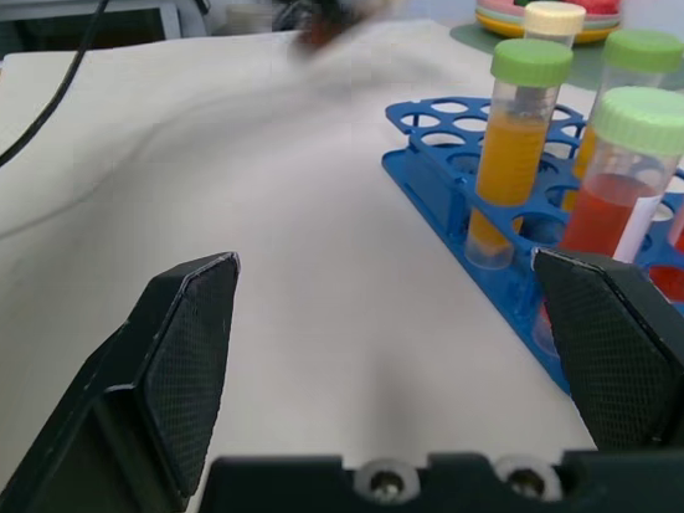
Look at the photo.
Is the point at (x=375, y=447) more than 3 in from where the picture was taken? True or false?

true

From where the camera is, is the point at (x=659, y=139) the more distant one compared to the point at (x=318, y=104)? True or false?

false

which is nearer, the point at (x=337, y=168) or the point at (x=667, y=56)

the point at (x=667, y=56)

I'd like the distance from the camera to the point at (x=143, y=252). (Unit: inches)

11 in

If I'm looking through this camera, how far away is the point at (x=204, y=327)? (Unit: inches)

3 in

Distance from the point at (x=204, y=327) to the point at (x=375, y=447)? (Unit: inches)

5 in

